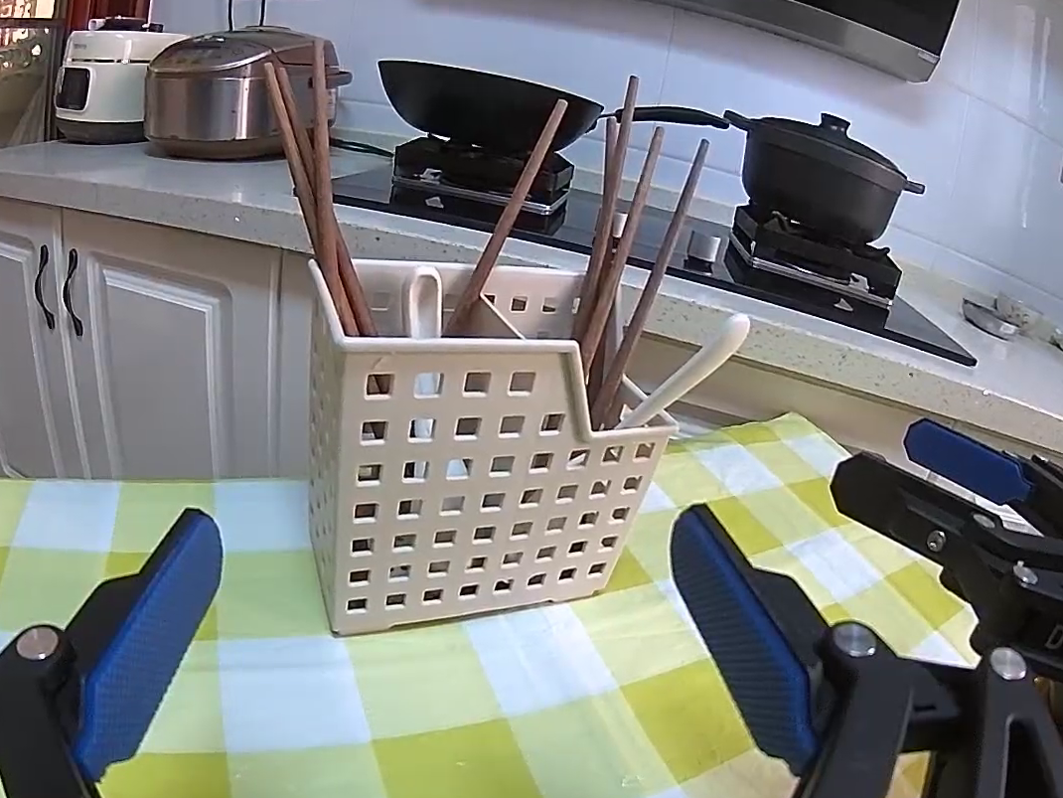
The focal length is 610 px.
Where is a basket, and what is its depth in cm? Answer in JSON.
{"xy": [468, 485], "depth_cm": 22.5}
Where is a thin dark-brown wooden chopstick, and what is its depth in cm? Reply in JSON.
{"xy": [539, 153], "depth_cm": 27.9}
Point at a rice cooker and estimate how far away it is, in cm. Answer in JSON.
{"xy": [98, 103], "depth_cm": 91.8}
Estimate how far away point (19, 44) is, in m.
1.00
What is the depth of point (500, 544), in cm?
24.7
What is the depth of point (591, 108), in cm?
70.2
